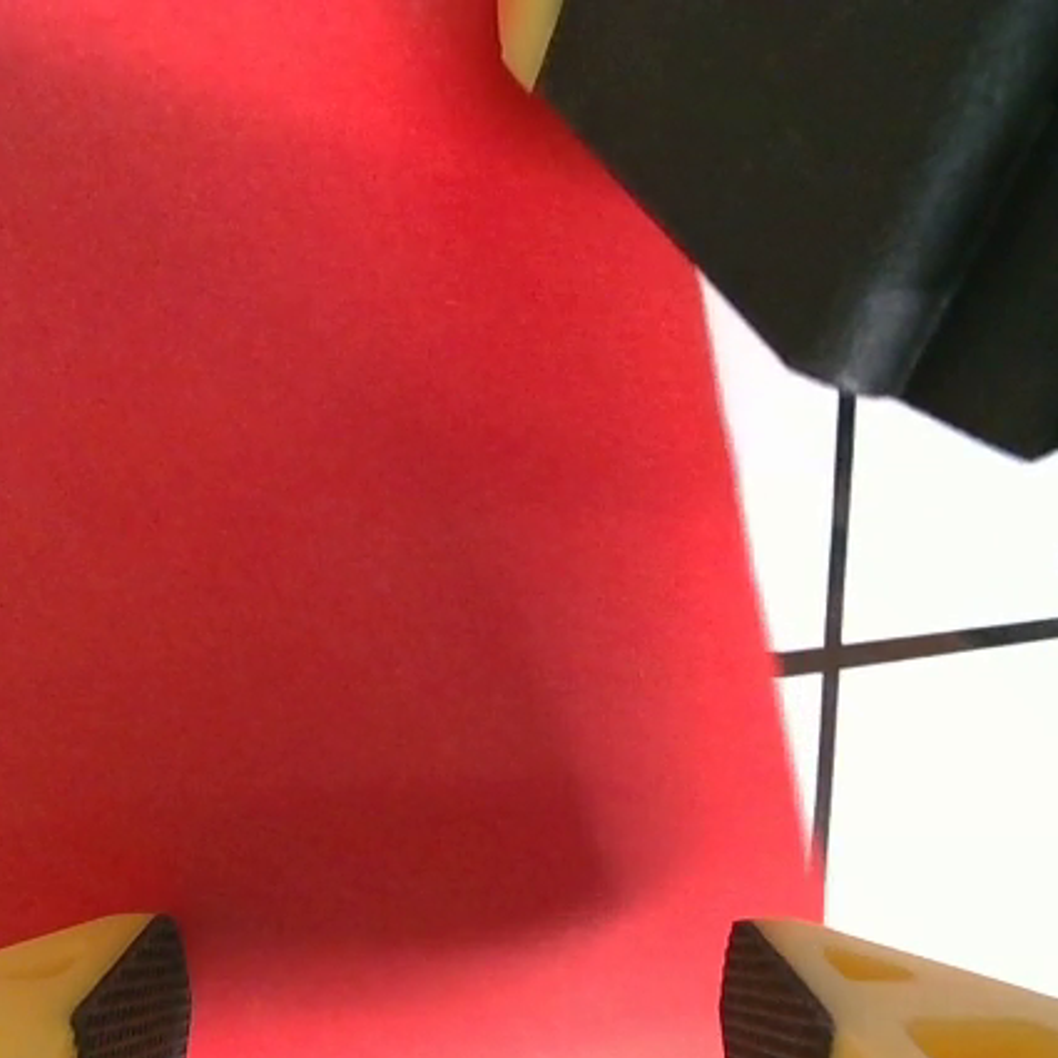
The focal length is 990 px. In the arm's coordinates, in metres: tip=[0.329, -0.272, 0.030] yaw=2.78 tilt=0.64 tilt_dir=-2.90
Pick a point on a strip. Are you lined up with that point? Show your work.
Strip: at (294, 496)
Going straight down, the gripper lands at: (355, 886)
Gap right in the picture ≈ -0.007 m
Gap up in the picture ≈ 0.043 m
Picture right, in the arm's axes = (cos(yaw), sin(yaw)) = (cos(2.78), sin(2.78)) = (-0.935, 0.354)
Picture up, in the arm's axes = (-sin(yaw), cos(yaw)) = (-0.354, -0.935)
Move = gap right × picture right + gap up × picture up = -0.007 × (-0.935, 0.354) + 0.043 × (-0.354, -0.935) = (-0.009, -0.043) m
Target = tip + move = (0.329, -0.272) + (-0.009, -0.043) = (0.320, -0.315) m
Distance to move = √((-0.009)² + (-0.043)²) = 0.044 m
Lined up (within 0.02 m)? 0.044 ≥ 0.02, so no
